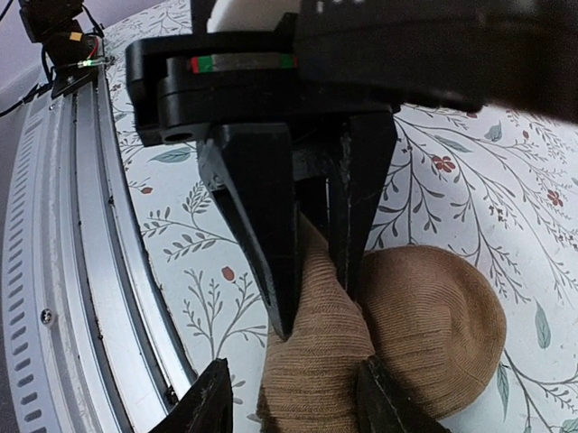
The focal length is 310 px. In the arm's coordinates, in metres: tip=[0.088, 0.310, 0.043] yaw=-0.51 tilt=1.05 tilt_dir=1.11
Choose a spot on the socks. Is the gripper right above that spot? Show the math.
Socks: pixel (433, 326)
Spot straight below the gripper: (294, 372)
Gap right in the picture ≈ 0.054 m
Gap up in the picture ≈ 0.013 m
Picture right, in the arm's axes = (cos(yaw), sin(yaw)) = (cos(-0.51), sin(-0.51)) = (0.873, -0.488)
Picture up, in the arm's axes = (-sin(yaw), cos(yaw)) = (0.488, 0.873)
Move = gap right × picture right + gap up × picture up = 0.054 × (0.873, -0.488) + 0.013 × (0.488, 0.873) = (0.053, -0.015) m
New position = tip + move = (0.088, 0.310) + (0.053, -0.015) = (0.141, 0.295) m
Distance to move = √(0.053² + (-0.015)²) = 0.055 m
Lined up (within 0.02 m)? 0.055 ≥ 0.02, so no
